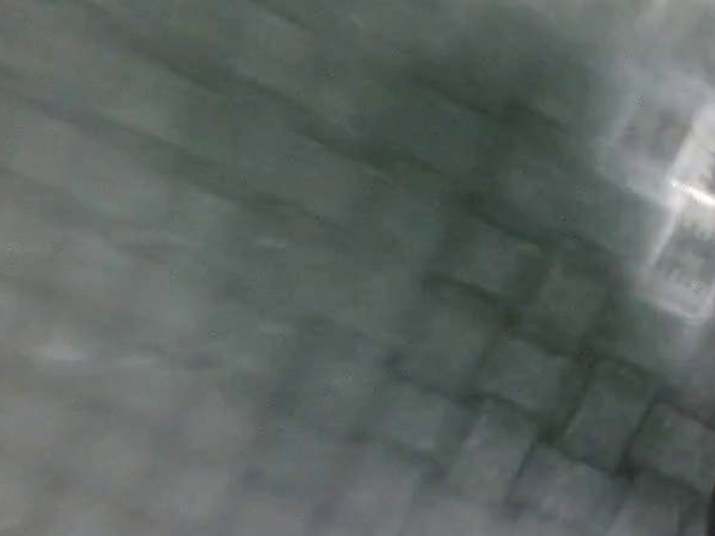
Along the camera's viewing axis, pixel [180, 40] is 12.0 centimeters out.
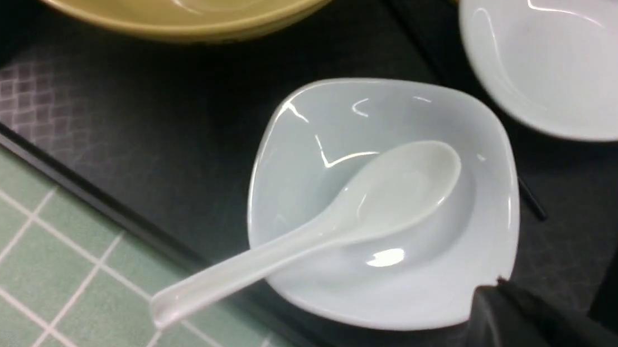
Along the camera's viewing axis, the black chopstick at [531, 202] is 25.8 centimeters out.
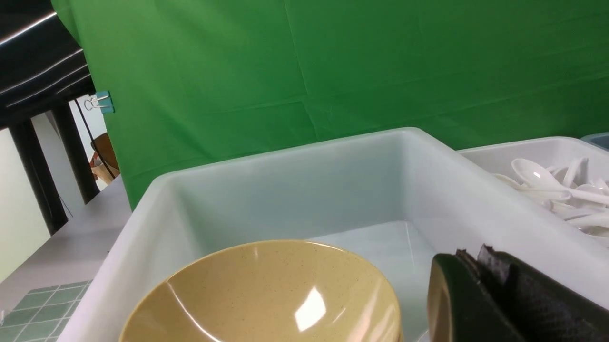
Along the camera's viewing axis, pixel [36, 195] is 116.2 centimeters out.
